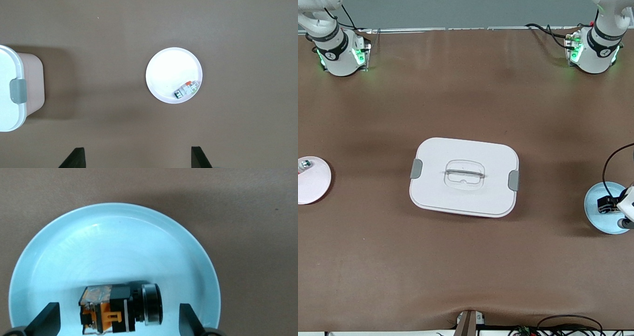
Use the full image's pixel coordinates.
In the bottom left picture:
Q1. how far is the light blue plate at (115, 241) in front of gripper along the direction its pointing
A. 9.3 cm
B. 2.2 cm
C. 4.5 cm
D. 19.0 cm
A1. B. 2.2 cm

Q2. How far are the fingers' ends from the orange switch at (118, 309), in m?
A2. 0.009 m

